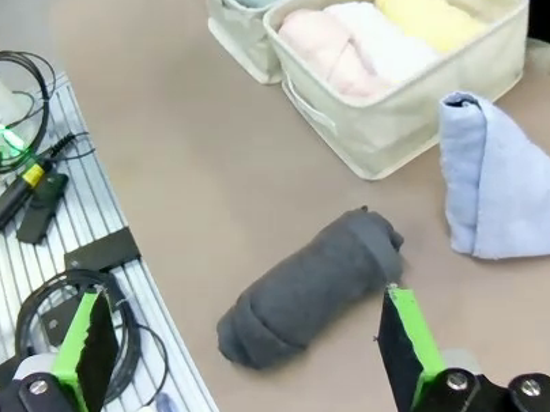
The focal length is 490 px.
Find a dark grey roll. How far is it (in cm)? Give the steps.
Location: (347, 264)
Endpoints: (223, 355), (393, 230)
Apparent size = sqrt((393 - 223)**2 + (355 - 230)**2) = 211 px
Actual size ~ 21.2 cm
Distance = focal length * actual size / apparent size = 490 * 21.2 / 211 = 49.2 cm
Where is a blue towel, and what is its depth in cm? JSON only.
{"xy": [513, 203], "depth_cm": 42.8}
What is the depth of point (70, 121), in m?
1.014
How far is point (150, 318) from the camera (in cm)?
71.6
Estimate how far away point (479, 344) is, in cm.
44.4
